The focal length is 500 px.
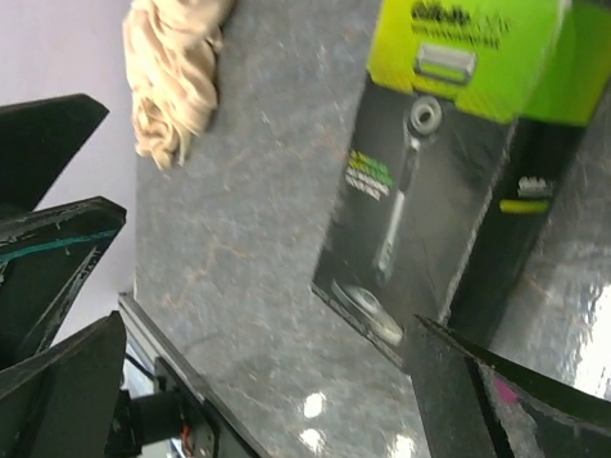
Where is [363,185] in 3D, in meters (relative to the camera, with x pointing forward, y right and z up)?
(0.284, 0.032, 0.024)

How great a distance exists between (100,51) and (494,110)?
70.4 centimetres

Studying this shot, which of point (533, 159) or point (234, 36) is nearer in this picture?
point (533, 159)

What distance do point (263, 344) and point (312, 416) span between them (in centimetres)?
8.8

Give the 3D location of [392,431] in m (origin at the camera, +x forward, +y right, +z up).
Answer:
(0.344, 0.060, -0.140)

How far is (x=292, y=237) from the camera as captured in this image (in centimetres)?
43.2

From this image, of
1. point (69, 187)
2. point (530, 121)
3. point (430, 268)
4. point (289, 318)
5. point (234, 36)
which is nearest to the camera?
point (530, 121)

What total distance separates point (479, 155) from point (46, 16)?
2.336ft

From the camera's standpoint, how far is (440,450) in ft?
0.396

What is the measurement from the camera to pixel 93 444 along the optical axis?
0.382ft

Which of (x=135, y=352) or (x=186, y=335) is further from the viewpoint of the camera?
(x=135, y=352)

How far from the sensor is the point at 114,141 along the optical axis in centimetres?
80.0

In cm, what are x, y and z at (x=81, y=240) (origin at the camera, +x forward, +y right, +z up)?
(15.5, -7.1, -0.4)

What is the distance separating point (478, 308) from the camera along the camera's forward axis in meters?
0.252

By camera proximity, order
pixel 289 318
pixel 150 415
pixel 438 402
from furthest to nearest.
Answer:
pixel 150 415
pixel 289 318
pixel 438 402

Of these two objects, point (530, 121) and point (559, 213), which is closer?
point (530, 121)

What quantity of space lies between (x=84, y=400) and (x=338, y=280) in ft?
0.672

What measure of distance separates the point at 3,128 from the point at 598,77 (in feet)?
0.818

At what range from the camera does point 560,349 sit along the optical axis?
0.250m

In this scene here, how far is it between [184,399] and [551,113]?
555mm

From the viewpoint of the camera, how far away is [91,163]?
2.592 feet

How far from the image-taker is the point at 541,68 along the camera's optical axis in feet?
0.660

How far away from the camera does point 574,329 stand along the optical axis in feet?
0.801
